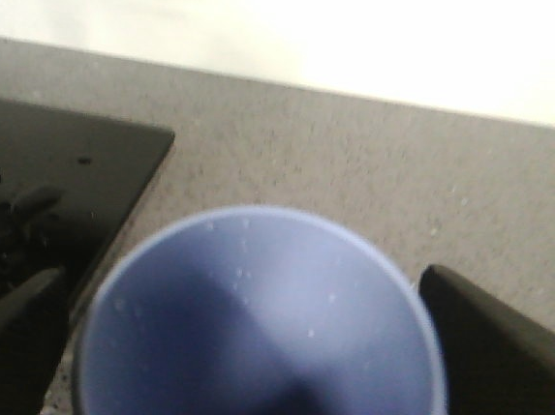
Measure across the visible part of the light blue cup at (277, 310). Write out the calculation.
True size ~ 6.3 cm
Opposite edges: (89, 310), (425, 310)
Apparent size = 425 - 89 = 336 px
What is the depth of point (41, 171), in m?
0.31
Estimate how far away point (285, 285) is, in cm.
11.4
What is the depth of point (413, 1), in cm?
35.8
